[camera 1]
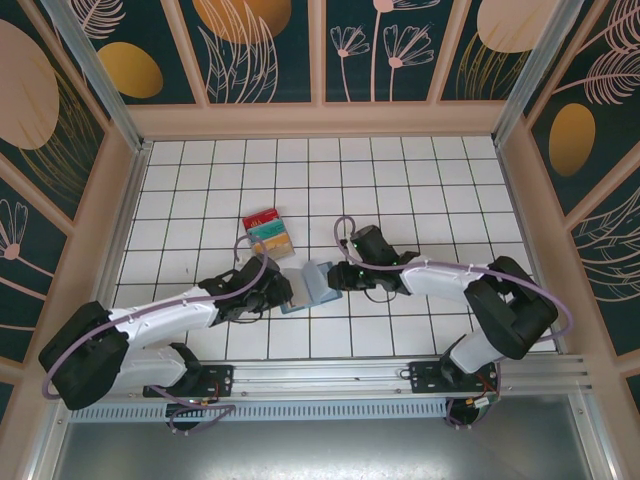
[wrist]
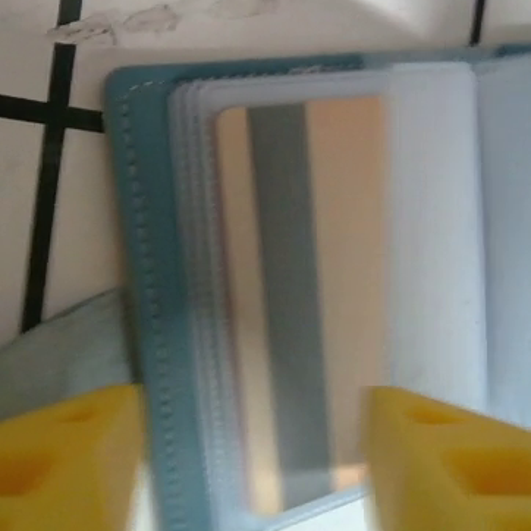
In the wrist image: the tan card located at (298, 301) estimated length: 3.3 inches
